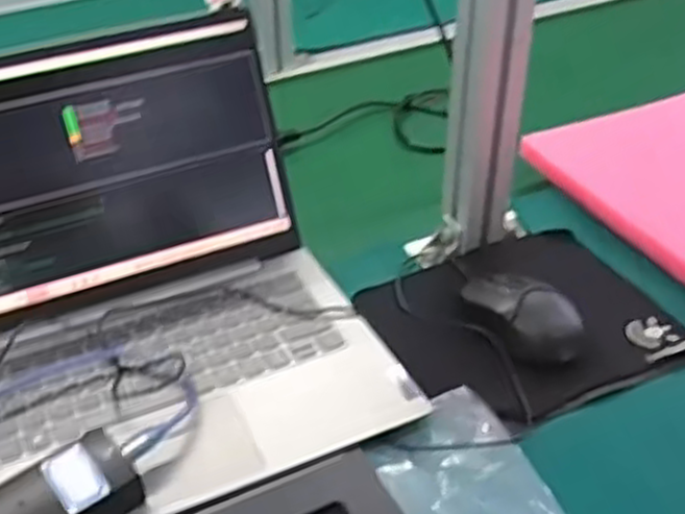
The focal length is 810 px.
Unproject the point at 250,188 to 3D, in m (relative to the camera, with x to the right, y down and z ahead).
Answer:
(-0.078, -0.058, 0.683)

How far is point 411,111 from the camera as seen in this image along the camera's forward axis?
36.96 inches

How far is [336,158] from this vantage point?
37.32 inches

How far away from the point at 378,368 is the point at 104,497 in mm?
212

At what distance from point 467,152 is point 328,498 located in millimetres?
310

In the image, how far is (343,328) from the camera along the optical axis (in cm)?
61.1

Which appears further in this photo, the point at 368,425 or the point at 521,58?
the point at 521,58

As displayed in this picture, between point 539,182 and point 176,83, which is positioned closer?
point 176,83

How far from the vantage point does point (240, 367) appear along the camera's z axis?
0.579m

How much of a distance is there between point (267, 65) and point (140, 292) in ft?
1.576

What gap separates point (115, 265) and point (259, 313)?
12.7 cm

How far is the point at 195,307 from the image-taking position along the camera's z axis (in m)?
0.634

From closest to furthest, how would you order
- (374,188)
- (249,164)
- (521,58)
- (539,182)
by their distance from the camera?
(521,58)
(249,164)
(539,182)
(374,188)

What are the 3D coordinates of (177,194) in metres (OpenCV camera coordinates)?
(-0.137, -0.052, 0.664)

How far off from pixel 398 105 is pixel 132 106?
0.406m

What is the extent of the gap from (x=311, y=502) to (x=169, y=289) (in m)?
0.252

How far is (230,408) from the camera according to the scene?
54.2cm

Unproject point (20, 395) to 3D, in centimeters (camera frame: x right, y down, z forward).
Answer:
(-22.8, 9.8, 55.7)

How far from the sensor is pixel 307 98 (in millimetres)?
983

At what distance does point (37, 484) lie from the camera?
459mm

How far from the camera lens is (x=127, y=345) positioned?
0.597 m

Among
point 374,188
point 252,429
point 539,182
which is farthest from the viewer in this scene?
point 374,188
